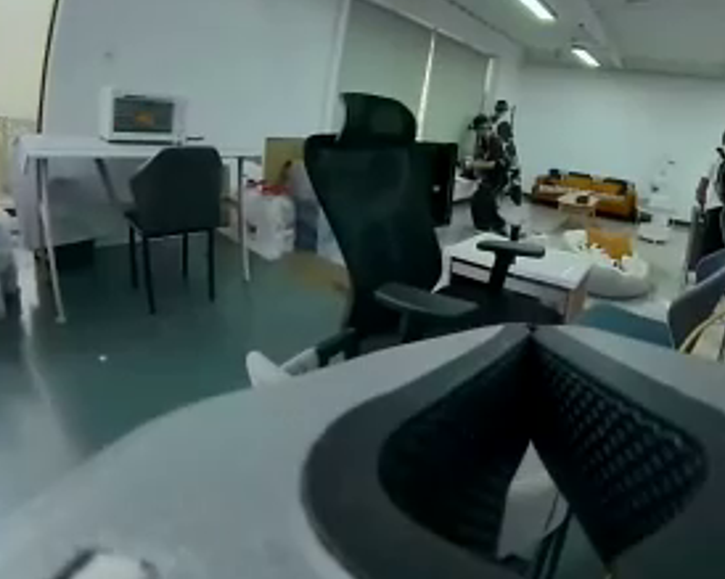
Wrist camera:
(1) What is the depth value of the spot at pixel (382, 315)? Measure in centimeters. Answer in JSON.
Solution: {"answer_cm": 118}
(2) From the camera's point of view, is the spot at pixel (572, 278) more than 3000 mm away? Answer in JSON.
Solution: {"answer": false}
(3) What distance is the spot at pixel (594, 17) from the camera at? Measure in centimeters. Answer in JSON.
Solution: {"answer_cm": 295}
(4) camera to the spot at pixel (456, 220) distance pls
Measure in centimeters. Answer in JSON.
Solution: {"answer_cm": 465}
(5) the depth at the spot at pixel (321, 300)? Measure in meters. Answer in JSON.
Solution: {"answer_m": 2.46}
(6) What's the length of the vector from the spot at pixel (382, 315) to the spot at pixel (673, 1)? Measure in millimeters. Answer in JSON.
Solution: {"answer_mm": 3797}
